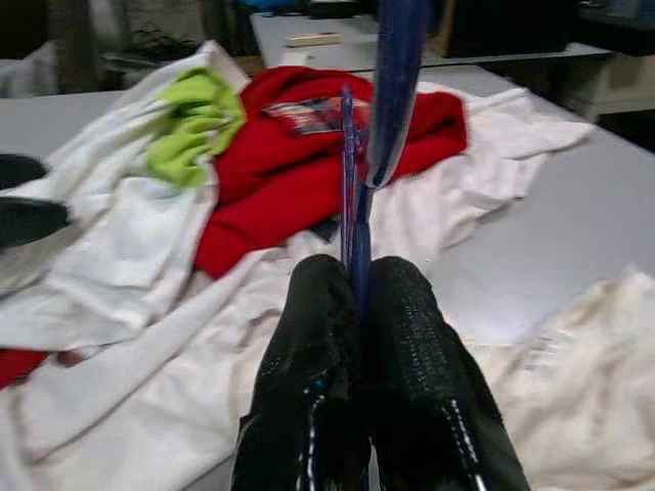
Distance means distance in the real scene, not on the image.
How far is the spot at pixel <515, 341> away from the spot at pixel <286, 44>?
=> 852 mm
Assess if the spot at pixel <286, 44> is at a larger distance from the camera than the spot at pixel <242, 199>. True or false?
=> true
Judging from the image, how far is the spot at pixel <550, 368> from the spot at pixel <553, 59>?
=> 819 mm
